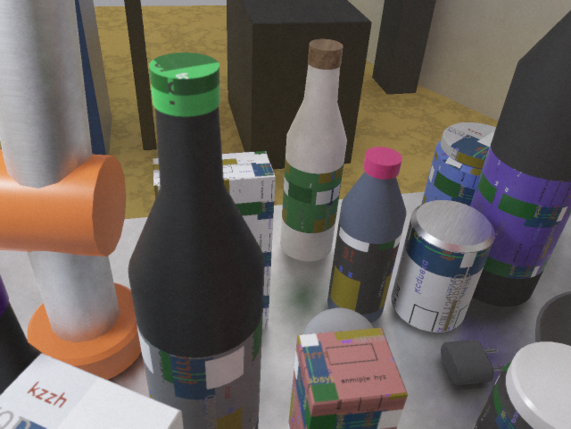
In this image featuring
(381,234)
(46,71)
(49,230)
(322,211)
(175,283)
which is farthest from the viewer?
(322,211)

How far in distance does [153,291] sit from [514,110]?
34.0 cm

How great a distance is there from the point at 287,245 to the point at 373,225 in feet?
0.524

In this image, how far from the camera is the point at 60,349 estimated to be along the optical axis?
423 millimetres

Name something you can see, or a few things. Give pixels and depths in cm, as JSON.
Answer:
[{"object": "plug", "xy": [468, 362], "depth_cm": 45.1}, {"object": "bottle", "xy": [368, 237], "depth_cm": 44.1}]

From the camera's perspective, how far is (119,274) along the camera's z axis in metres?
0.544

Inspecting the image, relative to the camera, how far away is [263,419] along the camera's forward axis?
422 mm

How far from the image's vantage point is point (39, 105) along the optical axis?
321 millimetres

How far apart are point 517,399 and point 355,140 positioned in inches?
98.73

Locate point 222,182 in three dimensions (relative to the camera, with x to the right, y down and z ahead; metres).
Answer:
(-0.031, -0.016, 0.259)

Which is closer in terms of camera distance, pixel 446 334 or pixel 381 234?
pixel 381 234

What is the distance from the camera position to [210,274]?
0.857ft

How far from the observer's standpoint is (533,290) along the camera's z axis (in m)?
0.544

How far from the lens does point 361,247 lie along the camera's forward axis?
0.450 m

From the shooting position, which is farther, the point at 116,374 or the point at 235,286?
the point at 116,374

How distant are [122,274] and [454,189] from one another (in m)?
0.366

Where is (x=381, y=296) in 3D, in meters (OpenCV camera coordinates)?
(0.091, 0.077, 0.492)

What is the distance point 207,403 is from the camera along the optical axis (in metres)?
0.313
